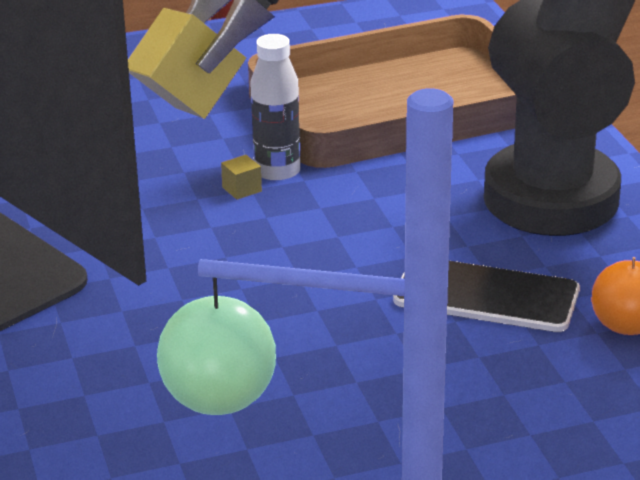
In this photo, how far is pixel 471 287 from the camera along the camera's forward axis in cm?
146.9

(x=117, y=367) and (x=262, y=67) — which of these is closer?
(x=117, y=367)

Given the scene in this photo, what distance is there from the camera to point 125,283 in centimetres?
149.7

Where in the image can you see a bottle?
(275, 110)

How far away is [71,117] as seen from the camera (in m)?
1.241

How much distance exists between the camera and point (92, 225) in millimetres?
1280

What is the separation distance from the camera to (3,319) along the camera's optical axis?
1.436m

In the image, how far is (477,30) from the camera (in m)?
1.851

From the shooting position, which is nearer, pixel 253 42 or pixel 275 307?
pixel 275 307

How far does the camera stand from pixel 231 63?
1.395 metres

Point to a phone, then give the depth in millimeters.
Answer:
[508, 296], 1456 millimeters

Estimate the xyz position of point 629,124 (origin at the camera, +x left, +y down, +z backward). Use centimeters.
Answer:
(-54.4, -20.3, -300.5)

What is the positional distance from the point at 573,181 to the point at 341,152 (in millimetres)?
237

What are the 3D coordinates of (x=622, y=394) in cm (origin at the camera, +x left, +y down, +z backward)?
(-23.9, 12.2, -135.4)

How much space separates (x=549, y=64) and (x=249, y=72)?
0.409 metres

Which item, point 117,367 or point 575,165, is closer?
point 117,367

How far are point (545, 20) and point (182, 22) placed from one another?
0.327m

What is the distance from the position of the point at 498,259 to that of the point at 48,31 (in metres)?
0.493

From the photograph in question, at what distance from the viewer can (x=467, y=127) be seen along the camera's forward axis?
1698 millimetres
